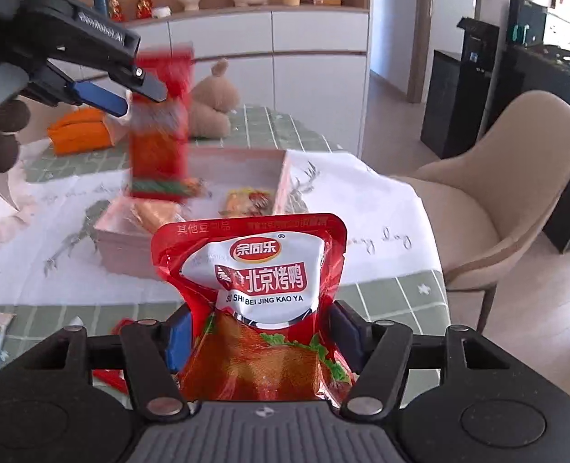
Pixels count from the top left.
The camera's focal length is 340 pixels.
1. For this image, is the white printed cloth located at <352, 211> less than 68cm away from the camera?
Yes
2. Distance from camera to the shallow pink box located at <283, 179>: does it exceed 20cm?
Yes
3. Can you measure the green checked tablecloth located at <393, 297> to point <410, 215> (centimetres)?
It comes to 15.2cm.
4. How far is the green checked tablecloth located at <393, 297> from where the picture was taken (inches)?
Depth: 13.7in.
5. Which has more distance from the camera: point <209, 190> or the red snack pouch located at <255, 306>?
Point <209, 190> is the farther one.
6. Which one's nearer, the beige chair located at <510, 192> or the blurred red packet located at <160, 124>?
The blurred red packet is closer to the camera.
